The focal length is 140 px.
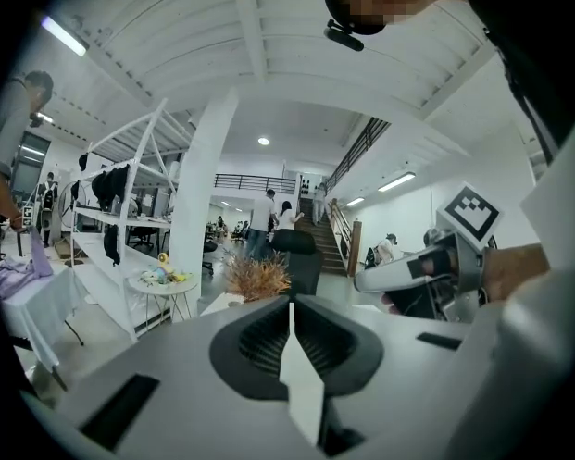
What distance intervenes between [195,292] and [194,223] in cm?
66.4

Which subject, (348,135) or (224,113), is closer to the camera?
(224,113)

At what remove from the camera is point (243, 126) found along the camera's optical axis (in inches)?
197.35

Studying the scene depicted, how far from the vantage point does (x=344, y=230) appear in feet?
11.746

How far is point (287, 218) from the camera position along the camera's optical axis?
109.27 inches

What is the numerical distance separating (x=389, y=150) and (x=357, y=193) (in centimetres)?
257.7

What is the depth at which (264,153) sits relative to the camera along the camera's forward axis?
22.350 ft

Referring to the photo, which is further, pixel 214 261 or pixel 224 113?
pixel 214 261

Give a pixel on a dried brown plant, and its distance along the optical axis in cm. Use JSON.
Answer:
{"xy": [256, 275], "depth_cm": 40.2}

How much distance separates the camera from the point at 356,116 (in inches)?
153.35

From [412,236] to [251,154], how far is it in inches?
295.96

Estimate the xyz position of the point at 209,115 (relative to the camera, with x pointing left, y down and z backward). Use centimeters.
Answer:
(77.4, -114.0, -105.6)

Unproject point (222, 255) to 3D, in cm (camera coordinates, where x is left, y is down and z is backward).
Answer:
(152.5, 60.9, -310.2)

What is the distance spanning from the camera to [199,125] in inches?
41.10

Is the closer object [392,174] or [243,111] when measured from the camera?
[392,174]

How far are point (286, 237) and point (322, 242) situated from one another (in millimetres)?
2874

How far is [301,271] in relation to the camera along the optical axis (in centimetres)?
103.0

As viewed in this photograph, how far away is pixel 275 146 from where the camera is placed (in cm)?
633.4
